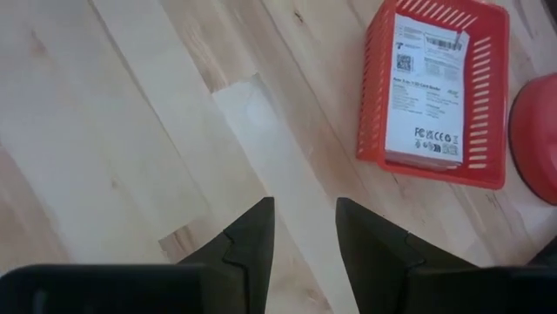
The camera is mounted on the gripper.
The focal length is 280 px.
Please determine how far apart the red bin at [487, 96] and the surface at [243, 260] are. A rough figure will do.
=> Approx. 27 cm
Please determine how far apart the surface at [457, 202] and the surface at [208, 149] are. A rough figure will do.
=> Approx. 24 cm
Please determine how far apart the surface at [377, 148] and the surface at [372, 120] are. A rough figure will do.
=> Approx. 3 cm
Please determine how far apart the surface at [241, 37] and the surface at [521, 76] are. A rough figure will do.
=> Approx. 31 cm
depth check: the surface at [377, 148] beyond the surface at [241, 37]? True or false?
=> False
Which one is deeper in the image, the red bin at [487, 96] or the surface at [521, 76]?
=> The surface at [521, 76]
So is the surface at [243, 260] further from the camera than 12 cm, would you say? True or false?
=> False
